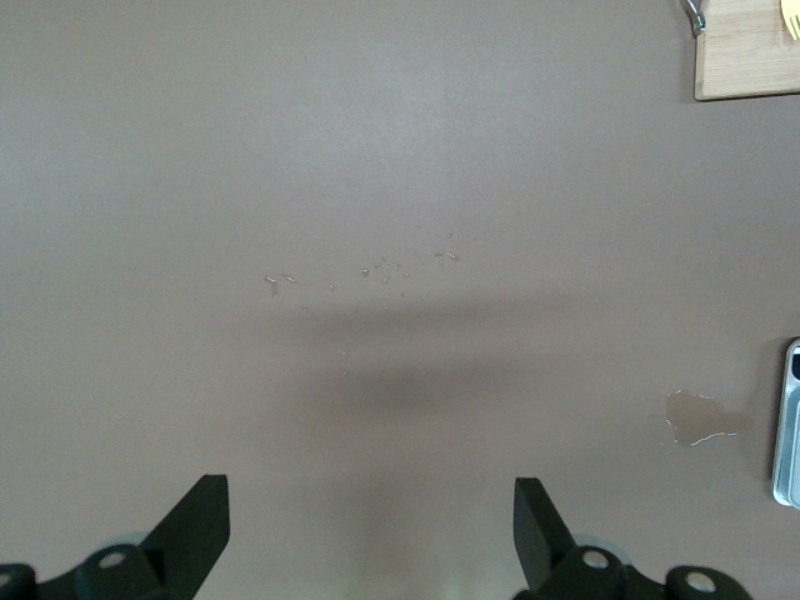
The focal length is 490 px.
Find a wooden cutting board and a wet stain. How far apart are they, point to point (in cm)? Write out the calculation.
Wooden cutting board: pixel (751, 50), depth: about 46.9 cm
Wet stain: pixel (700, 420), depth: about 55.8 cm
Gap in the image plane: about 38.2 cm
Depth gap = 55.8 - 46.9 = 8.9 cm
Straight-line distance = sqrt(gap in the image plane^2 + depth gap^2) = sqrt(38.2^2 + 8.9^2) = 39.2 cm
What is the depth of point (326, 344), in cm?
55.6
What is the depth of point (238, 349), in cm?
56.2
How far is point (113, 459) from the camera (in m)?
0.598
